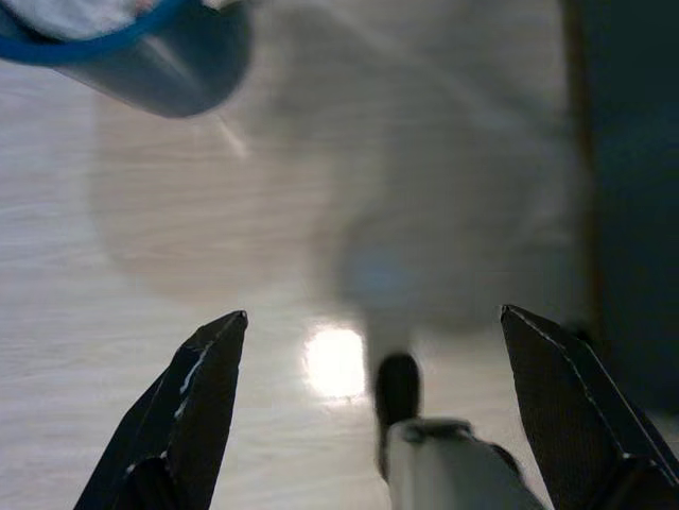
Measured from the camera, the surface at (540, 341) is 9.3 centimetres away.
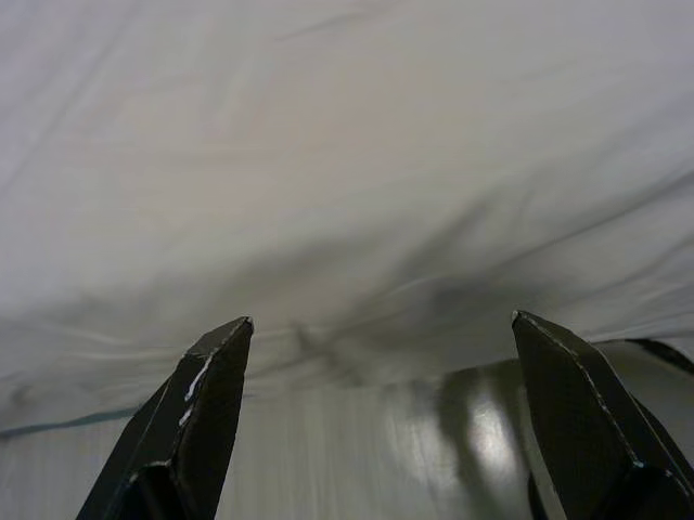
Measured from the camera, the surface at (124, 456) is 6.8 centimetres away.
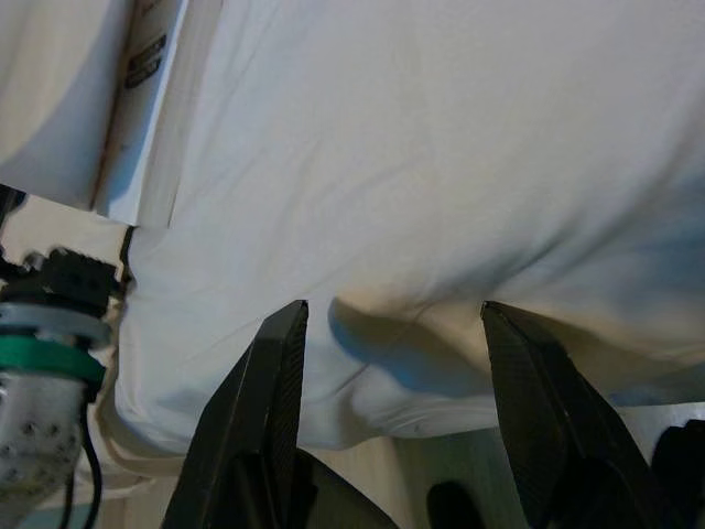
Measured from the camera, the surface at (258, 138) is 14.8 centimetres away.
